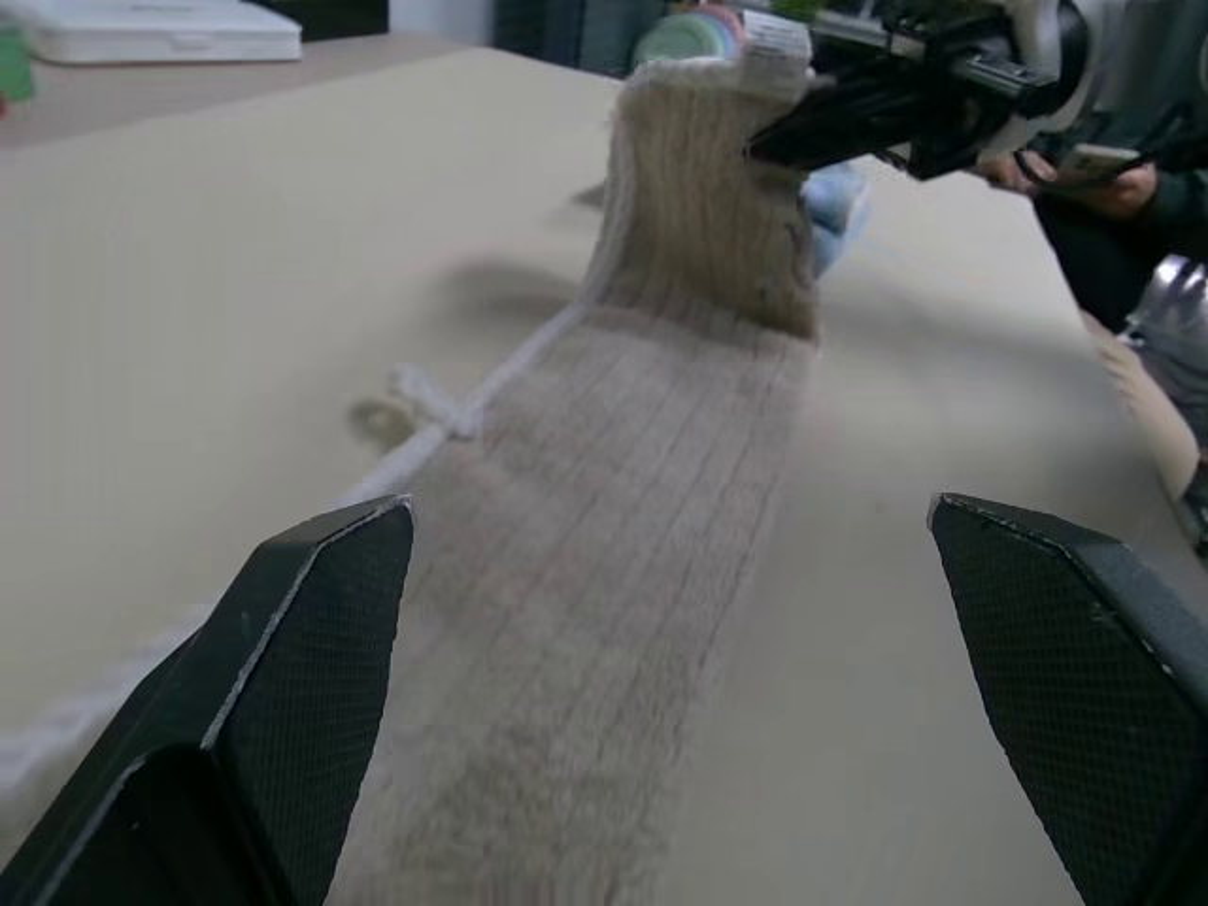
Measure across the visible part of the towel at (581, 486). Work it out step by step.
True span ≈ 10.4 cm
Edges: (435, 454), (764, 527)
Span in the image = √((764 - 435)² + (527 - 454)²) = 337 px
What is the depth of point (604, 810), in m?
0.149
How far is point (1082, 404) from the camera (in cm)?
35.8
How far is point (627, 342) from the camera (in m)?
0.310
